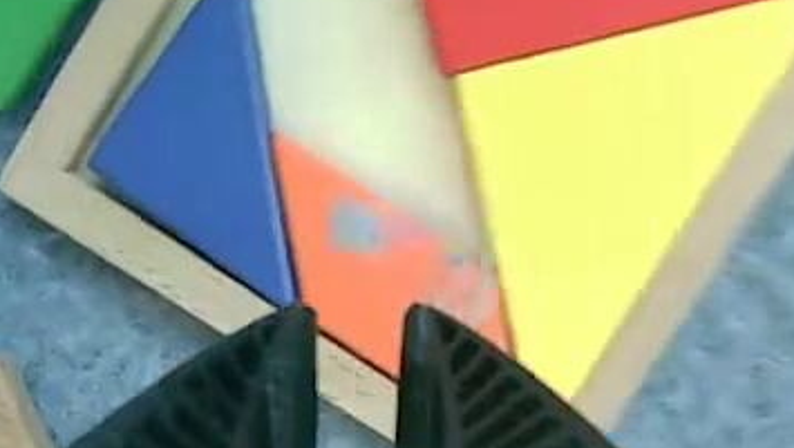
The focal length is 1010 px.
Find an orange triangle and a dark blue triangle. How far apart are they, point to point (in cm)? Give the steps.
Orange triangle: pixel (367, 258), depth ≈ 18.2 cm
Dark blue triangle: pixel (184, 155), depth ≈ 18.4 cm
Difference in the image plane ≈ 3.8 cm
Depth difference = 18.4 - 18.2 = 0.2 cm
Straight-line distance = √(difference in the image plane² + depth difference²) = √(3.8² + 0.2²) = 3.8 cm
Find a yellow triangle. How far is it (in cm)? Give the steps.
Location: (602, 140)
Opposite edges: (504, 64), (700, 194)
Size in the image = √((700 - 504)² + (194 - 64)²) = 235 px
Real size ≈ 4.2 cm
Distance from the camera = focal length × real size / size in the image = 1010 × 4.2 / 235 = 18.1 cm
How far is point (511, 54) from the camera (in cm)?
18.0
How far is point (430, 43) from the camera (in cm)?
18.6
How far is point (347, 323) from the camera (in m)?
0.183
